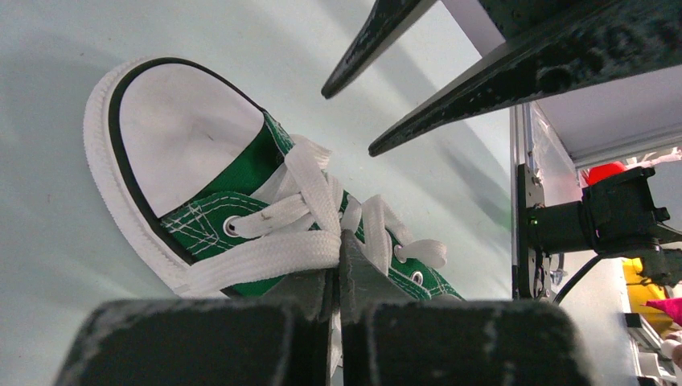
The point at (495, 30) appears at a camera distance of 22 inches.
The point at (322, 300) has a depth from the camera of 3 inches.
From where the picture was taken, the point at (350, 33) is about 12 inches away.
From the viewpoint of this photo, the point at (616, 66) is 4 inches away.
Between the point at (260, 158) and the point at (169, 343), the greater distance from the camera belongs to the point at (260, 158).
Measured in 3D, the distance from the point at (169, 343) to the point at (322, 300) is 2 inches.
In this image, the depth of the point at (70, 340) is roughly 5 inches.
